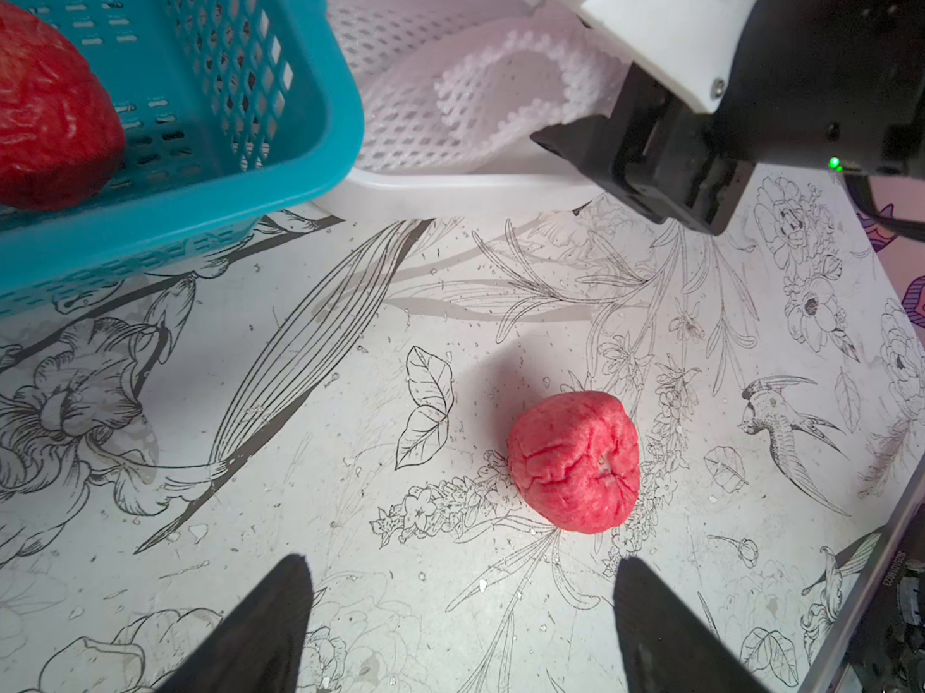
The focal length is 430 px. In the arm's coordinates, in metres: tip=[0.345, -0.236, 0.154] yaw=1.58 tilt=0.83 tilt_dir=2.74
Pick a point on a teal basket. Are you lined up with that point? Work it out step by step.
Teal basket: at (210, 48)
Spot straight below the gripper: (358, 516)
Error right in the picture: about -0.089 m
Error up in the picture: about 0.202 m
Picture right, in the arm's axes = (cos(yaw), sin(yaw)) = (cos(1.58), sin(1.58)) = (-0.009, 1.000)
Picture up, in the arm's axes = (-sin(yaw), cos(yaw)) = (-1.000, -0.009)
Move = error right * picture right + error up * picture up = -0.089 * (-0.009, 1.000) + 0.202 * (-1.000, -0.009) = (-0.201, -0.091) m
New position = tip + move = (0.345, -0.236) + (-0.201, -0.091) = (0.144, -0.327) m
Distance to move = sqrt((-0.201)^2 + (-0.091)^2) = 0.221 m
Lined up (within 0.02 m)? 0.221 >= 0.02, so no
